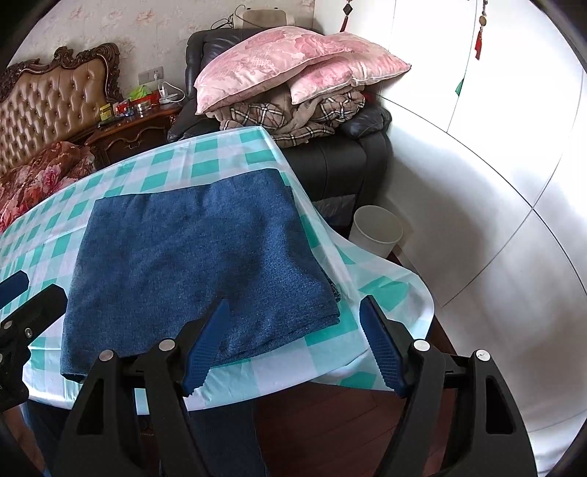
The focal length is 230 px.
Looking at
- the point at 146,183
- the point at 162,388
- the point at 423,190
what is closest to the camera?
the point at 162,388

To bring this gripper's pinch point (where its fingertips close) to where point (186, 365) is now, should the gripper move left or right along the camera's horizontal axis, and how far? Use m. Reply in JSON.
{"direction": "left", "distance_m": 0.040}

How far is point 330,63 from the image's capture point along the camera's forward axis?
2.028 feet

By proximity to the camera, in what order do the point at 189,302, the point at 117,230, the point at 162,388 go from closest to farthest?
the point at 162,388, the point at 189,302, the point at 117,230

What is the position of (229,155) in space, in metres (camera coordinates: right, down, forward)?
(-0.141, -0.186, 0.439)

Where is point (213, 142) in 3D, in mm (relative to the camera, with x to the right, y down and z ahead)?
(-198, -244, 484)

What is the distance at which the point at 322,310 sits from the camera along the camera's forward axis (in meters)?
0.186

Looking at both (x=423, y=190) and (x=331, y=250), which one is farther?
(x=423, y=190)

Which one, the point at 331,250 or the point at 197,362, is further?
the point at 331,250

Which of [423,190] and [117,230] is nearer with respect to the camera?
[117,230]

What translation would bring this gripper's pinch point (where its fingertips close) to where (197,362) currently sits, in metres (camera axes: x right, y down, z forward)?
(-0.038, 0.009, -0.057)

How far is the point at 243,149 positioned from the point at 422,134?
0.692 m

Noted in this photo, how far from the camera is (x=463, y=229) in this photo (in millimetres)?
651

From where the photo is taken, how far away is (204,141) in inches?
19.34

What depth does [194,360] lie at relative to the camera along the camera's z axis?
70mm

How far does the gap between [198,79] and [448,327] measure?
1.537m

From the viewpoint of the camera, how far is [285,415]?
2.081ft

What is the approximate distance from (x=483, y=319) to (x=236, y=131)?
3.421 ft

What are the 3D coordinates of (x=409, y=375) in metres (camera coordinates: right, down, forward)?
(0.039, 0.045, 0.061)

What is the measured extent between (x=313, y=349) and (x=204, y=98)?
761 millimetres

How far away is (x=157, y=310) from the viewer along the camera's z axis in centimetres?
18.8

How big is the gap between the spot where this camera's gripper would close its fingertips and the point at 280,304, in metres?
0.068

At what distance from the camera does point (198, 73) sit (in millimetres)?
882

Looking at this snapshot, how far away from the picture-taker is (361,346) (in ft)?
0.674

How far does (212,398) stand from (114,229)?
0.260 metres

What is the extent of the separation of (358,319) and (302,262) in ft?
0.280

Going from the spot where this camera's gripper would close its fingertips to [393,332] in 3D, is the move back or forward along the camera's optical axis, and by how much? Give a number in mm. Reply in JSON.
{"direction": "back", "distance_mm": 49}
